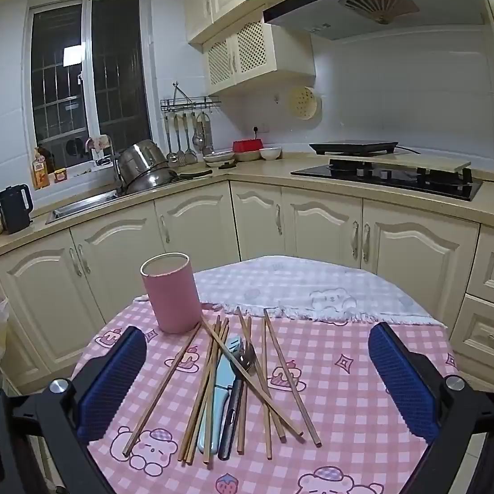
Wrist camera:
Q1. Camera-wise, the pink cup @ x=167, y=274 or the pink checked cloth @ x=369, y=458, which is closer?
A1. the pink checked cloth

